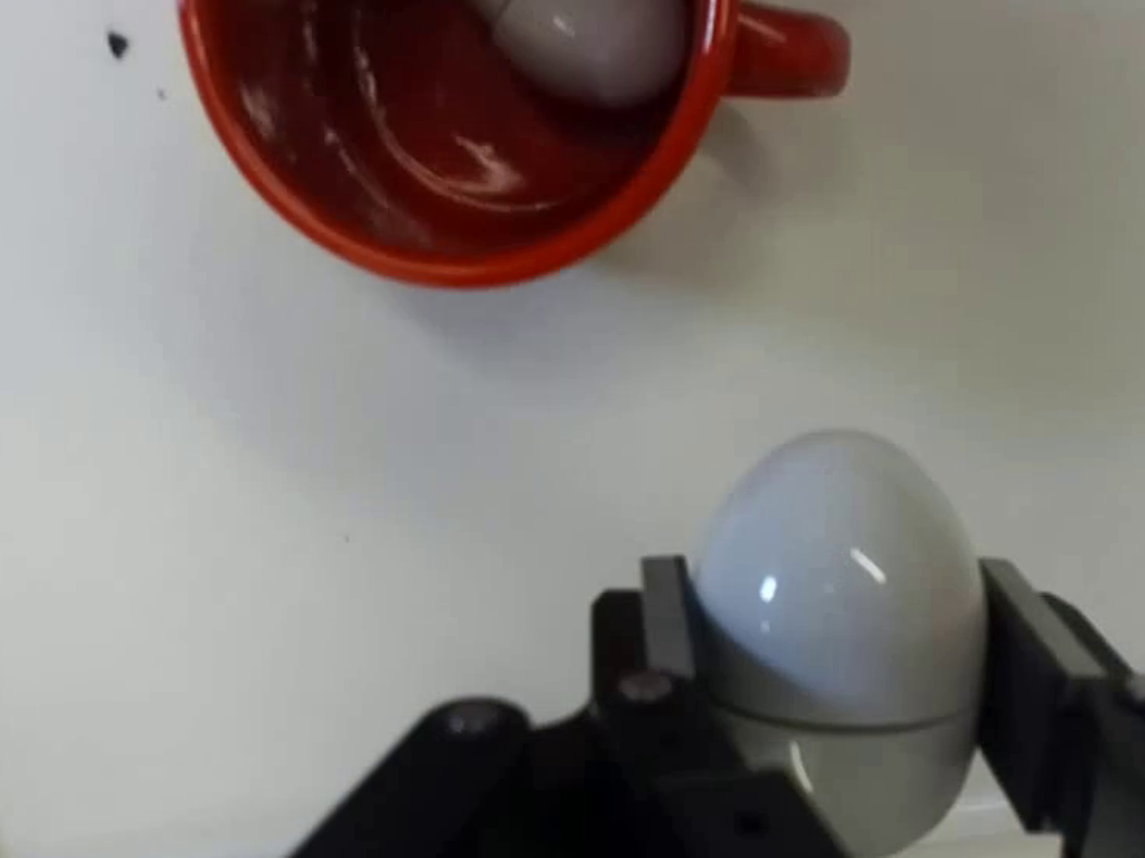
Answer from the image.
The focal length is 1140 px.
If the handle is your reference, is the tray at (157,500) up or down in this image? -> down
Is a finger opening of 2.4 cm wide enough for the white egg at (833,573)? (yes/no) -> no
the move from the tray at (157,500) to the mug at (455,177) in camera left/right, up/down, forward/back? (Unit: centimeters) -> 8.3 right, then 7.0 up, then 4.6 back
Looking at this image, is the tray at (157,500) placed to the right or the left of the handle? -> left
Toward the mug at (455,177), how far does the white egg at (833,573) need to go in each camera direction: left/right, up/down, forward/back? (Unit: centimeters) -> 6.3 left, then 8.1 up, then 10.0 forward
